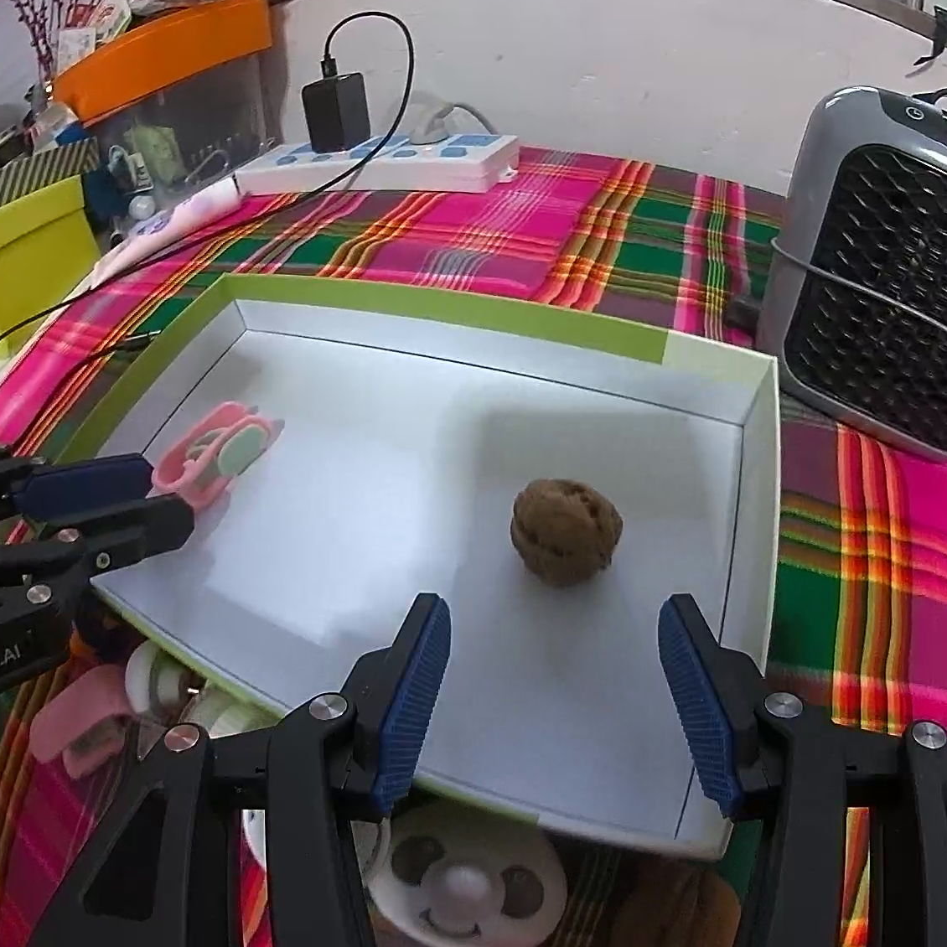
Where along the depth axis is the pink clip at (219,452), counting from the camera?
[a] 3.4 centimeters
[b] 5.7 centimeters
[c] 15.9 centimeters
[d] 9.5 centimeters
[c]
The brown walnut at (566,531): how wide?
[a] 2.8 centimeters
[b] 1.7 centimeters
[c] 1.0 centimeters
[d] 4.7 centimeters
[a]
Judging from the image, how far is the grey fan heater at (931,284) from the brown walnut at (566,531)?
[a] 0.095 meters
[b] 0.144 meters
[b]
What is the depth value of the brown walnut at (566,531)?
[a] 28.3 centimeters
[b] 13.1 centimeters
[b]
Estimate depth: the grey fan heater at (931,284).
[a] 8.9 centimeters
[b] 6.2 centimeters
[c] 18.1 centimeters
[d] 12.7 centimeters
[d]
